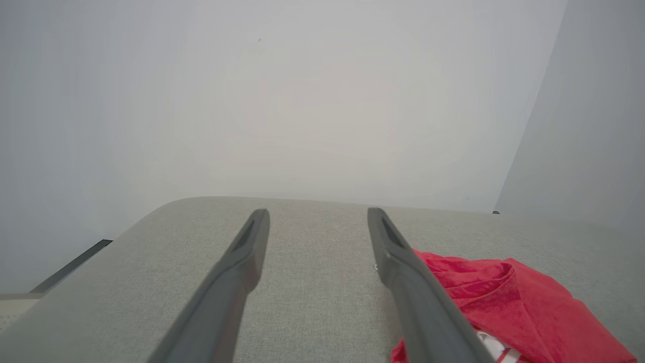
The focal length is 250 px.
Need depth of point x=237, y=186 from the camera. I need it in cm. 81.4 cm
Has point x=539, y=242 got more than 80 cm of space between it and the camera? No
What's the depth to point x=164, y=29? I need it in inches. 24.8 in
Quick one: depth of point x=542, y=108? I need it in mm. 671 mm
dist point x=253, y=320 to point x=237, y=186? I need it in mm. 603 mm
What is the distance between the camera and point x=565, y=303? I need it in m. 0.239 m
